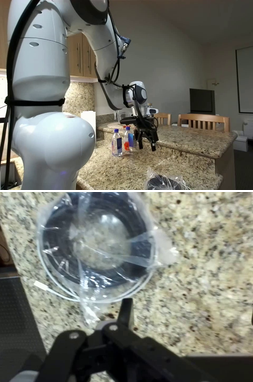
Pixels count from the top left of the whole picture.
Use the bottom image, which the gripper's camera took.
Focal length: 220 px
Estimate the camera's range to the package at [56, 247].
31.2 cm
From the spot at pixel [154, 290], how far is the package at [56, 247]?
14.3 cm
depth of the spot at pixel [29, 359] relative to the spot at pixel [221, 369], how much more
168.4 cm
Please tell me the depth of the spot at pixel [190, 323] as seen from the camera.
30.6 cm
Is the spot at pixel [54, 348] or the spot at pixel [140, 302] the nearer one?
the spot at pixel [54, 348]
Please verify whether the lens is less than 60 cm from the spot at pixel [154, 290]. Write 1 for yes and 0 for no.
1
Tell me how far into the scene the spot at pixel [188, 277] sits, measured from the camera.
28.0 cm
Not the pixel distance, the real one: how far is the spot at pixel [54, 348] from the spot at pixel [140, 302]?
21.5 cm
